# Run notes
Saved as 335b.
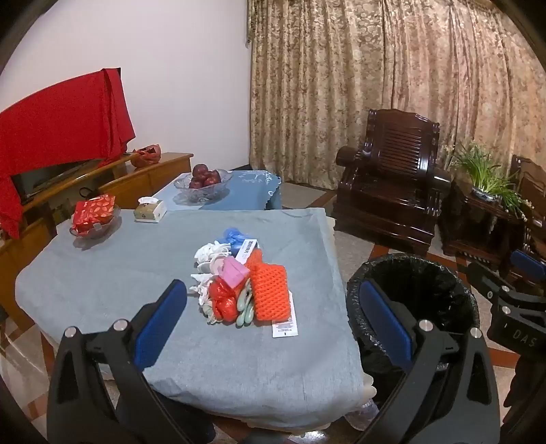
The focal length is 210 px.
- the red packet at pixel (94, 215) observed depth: 59.1 cm.
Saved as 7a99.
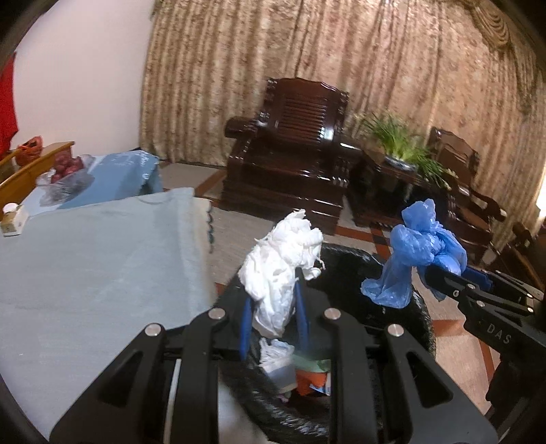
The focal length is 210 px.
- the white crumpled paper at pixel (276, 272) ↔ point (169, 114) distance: 246.7 cm.
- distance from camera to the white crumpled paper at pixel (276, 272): 10.6 cm.
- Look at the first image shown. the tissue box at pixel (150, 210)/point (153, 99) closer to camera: The tissue box at pixel (150, 210).
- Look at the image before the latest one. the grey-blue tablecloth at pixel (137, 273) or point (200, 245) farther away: Point (200, 245).
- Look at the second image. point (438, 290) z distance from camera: 12.6 cm.
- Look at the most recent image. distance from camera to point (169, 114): 188.4 cm.
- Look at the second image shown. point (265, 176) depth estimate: 127.1 cm.
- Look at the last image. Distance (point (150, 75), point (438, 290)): 282.6 cm.
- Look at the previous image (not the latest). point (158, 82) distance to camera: 139.1 cm.
